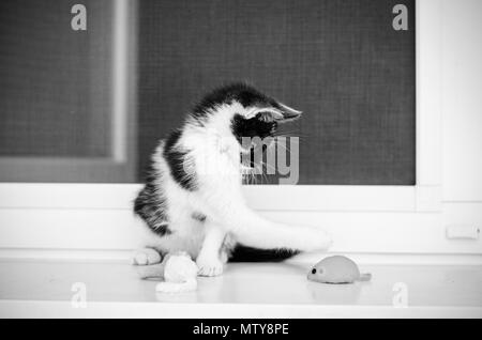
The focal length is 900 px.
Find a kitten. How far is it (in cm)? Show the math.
Position in the image: (213, 186)
Opposite edges: (200, 274), (237, 83)
Apparent size = √((237 - 200)² + (274 - 83)²) = 195 px
Real size ≈ 19.4 cm
Distance from the camera = focal length × real size / apparent size = 900 × 19.4 / 195 = 89.5 cm
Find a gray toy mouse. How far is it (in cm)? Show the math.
Position in the image: (336, 271)
Opposite edges: (310, 271), (371, 274)
Apparent size = √((371 - 310)² + (274 - 271)²) = 61 px
Real size ≈ 5.8 cm
Distance from the camera = focal length × real size / apparent size = 900 × 5.8 / 61 = 85.6 cm
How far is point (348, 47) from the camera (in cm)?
100.9
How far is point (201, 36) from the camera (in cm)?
101.7
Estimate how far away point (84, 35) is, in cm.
102.3
